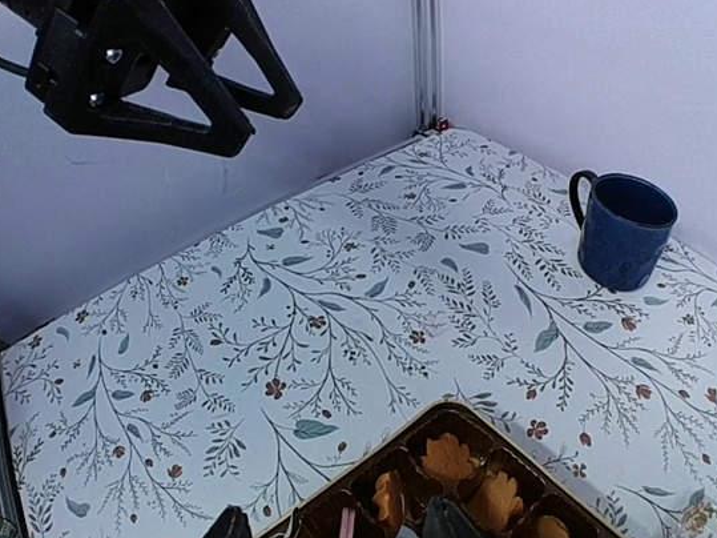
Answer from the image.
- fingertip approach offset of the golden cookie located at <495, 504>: 0.098 metres
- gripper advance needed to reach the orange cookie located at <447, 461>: 0.132 metres
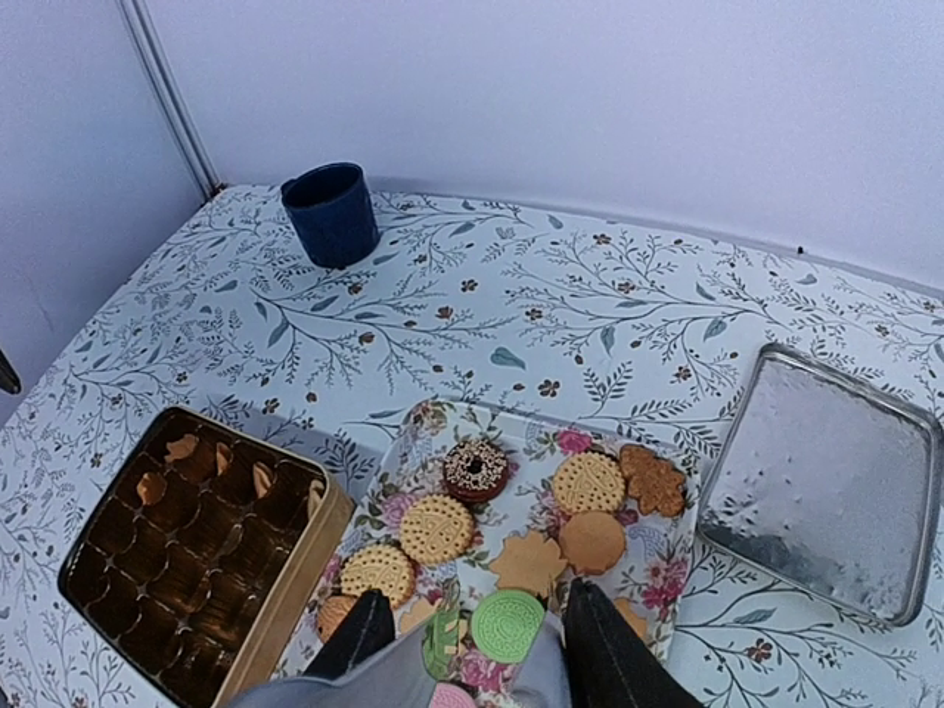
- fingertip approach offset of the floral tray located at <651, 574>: 0.127 metres
